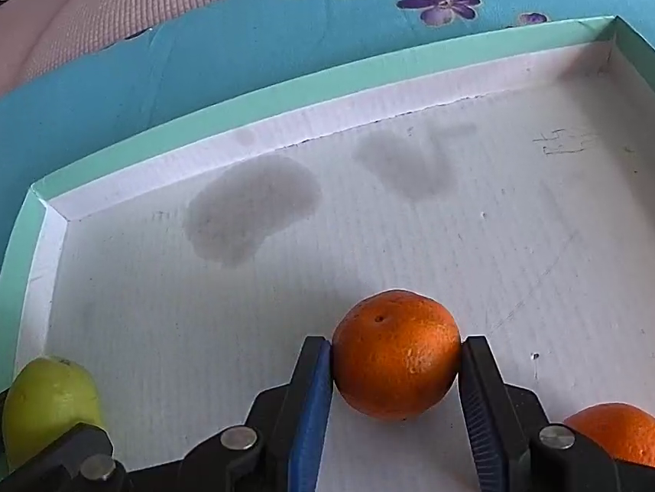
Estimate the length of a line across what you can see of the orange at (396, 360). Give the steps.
Actual size ~ 3.5 cm
Opposite edges: (396, 289), (396, 421)
Size in the image = 421 - 289 = 132 px
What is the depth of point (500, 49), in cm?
18.2
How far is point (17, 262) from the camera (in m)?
0.163
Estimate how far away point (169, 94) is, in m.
0.250
